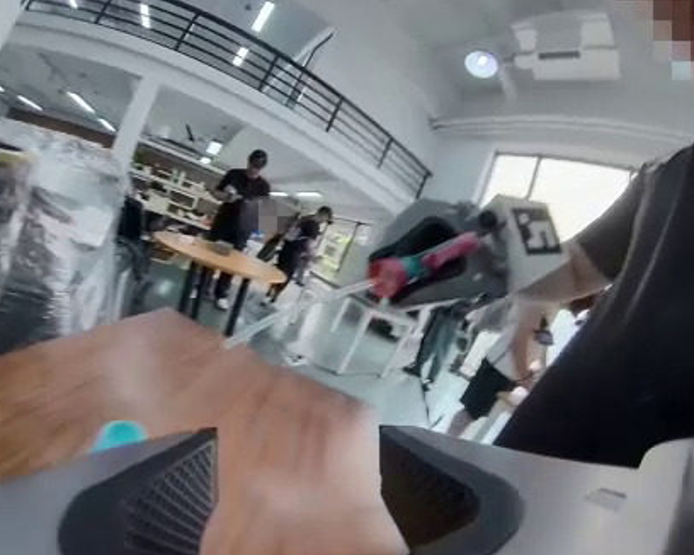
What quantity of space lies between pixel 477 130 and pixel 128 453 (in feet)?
19.369

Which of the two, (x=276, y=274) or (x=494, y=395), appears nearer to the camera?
(x=494, y=395)

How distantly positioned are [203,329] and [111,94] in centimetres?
491.5

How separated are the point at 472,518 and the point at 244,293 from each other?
184.8 centimetres

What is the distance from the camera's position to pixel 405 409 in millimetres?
2274

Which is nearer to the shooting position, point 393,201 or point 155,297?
point 155,297

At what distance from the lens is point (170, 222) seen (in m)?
3.017

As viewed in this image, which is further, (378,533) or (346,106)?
(346,106)

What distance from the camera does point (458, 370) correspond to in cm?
388.0

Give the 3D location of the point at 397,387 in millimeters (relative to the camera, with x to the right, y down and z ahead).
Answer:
(581, 1197, 2704)

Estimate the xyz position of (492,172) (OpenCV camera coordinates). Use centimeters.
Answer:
(276.9, -198.0, 456.7)

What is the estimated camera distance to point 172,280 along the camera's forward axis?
104.73 inches

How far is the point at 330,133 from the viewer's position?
394.9 centimetres

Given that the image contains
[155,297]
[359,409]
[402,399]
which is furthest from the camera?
[402,399]

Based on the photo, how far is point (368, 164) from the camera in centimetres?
418.7

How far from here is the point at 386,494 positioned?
0.311ft

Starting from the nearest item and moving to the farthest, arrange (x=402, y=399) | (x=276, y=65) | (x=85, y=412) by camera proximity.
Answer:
1. (x=85, y=412)
2. (x=402, y=399)
3. (x=276, y=65)

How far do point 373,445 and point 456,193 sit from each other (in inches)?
205.67

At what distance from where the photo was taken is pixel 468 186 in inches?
183.42

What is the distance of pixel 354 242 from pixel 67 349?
217.04 inches

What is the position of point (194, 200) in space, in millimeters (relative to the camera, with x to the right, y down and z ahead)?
(-2162, -1180, 3276)

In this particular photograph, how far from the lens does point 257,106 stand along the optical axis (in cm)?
306.7

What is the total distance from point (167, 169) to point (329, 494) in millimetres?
4143
